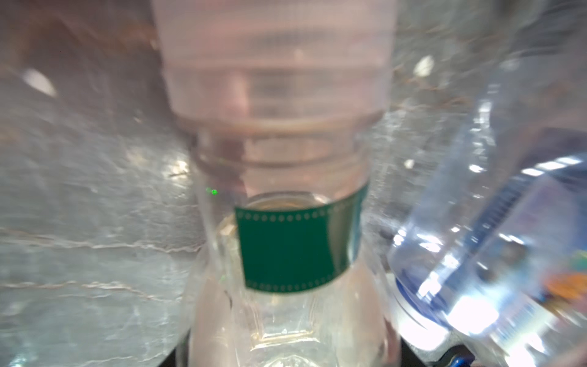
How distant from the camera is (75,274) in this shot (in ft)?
0.31

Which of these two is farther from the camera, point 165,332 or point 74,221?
point 165,332

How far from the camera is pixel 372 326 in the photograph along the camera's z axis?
0.07m

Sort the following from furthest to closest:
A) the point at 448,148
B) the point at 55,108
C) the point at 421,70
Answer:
1. the point at 448,148
2. the point at 421,70
3. the point at 55,108

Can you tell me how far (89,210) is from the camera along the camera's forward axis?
0.280 ft

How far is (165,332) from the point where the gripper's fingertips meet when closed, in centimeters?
8.8

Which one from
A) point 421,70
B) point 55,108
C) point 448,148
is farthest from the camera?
point 448,148

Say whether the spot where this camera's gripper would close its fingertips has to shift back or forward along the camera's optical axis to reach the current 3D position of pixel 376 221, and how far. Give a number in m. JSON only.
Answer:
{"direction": "forward", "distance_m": 0.029}

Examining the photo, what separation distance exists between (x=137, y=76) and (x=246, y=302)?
3.25 inches

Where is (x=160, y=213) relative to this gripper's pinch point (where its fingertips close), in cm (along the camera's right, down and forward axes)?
(-5.9, -3.7, -0.3)

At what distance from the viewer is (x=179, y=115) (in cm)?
7.8

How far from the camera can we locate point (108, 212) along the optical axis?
8.7 cm

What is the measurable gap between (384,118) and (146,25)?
0.10m

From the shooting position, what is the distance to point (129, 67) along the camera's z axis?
6.9 cm

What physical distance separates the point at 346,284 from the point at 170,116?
91mm

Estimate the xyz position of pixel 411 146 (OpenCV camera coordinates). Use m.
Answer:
(0.063, -0.018, 0.108)

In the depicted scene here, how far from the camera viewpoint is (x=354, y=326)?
0.07 m

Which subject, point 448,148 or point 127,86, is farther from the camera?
point 448,148

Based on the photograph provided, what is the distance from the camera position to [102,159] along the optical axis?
7.9 centimetres

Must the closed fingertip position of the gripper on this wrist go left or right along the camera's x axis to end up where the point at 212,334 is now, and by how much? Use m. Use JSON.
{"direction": "left", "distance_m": 0.026}

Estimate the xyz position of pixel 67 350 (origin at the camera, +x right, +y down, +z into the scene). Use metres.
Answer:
(-0.123, 0.087, 0.113)

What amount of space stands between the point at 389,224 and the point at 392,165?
37 mm

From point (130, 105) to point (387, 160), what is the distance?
0.12m

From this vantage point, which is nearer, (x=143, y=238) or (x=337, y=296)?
(x=337, y=296)

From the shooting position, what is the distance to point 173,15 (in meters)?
0.07

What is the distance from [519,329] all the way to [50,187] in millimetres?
217

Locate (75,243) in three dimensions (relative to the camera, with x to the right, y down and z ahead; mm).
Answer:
(-95, 25, 90)
